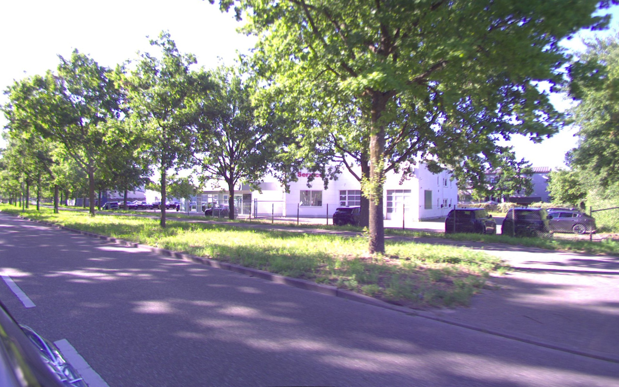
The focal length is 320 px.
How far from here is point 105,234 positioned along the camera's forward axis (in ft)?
44.4

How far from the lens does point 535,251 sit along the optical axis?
29.8 feet

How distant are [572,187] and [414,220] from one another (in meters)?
29.9

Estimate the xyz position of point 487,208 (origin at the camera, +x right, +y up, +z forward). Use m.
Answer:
(30.66, -2.59, 53.88)

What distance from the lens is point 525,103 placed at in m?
7.78

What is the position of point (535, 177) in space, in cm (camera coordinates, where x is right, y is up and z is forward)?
(3966, 253, 5521)

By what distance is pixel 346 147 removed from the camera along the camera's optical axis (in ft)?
60.3

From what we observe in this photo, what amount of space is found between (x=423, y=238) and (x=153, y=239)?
9949 mm

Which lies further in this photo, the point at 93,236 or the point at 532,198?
the point at 532,198

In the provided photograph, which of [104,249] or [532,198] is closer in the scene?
[104,249]

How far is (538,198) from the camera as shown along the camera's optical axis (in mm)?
52939

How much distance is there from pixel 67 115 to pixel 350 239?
20340 millimetres

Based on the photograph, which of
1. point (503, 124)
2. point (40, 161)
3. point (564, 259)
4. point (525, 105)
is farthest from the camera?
point (40, 161)

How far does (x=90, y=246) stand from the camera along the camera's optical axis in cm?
1084

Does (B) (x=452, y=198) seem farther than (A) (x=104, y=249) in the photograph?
Yes

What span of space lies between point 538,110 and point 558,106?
0.34 m

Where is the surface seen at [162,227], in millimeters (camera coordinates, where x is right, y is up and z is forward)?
(-6913, -1675, 15659)

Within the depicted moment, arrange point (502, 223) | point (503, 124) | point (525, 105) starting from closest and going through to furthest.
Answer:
1. point (525, 105)
2. point (503, 124)
3. point (502, 223)

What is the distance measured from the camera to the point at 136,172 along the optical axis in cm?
3873

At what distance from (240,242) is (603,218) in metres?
32.9

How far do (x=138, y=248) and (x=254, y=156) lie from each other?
11503mm

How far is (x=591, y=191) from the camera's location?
127 feet

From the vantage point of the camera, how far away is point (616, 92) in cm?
648
